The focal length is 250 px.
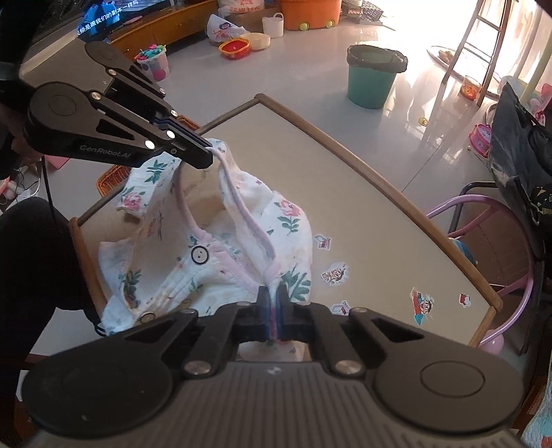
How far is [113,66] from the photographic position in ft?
0.438

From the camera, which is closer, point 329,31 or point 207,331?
point 207,331

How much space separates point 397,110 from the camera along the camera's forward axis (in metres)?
1.058

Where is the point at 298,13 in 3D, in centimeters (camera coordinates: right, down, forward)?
(19.2, -161.9, 139.0)

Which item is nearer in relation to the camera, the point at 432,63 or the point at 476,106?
the point at 476,106

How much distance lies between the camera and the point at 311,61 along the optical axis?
50.67 inches

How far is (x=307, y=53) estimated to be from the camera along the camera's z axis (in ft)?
4.401

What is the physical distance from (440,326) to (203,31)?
223.1 cm

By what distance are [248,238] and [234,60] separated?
1584mm

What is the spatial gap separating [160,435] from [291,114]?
1.341 feet

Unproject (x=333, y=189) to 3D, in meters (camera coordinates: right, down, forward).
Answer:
(0.077, -0.052, 0.314)

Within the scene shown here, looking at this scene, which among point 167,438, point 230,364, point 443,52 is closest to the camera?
point 167,438

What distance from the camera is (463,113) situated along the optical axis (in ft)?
3.547

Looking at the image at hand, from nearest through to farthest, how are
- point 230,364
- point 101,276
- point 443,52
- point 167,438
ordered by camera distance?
point 167,438 → point 230,364 → point 101,276 → point 443,52

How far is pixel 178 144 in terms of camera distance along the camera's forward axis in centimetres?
17.4

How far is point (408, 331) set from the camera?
0.068 metres

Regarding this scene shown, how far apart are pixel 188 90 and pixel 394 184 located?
1.130 metres

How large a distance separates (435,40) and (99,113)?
109.51 inches

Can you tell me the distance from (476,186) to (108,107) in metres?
1.139

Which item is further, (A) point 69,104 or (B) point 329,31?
(B) point 329,31

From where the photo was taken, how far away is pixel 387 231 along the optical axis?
0.934ft

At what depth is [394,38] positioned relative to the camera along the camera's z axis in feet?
5.116

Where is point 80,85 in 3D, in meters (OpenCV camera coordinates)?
(-0.117, -0.088, 0.104)
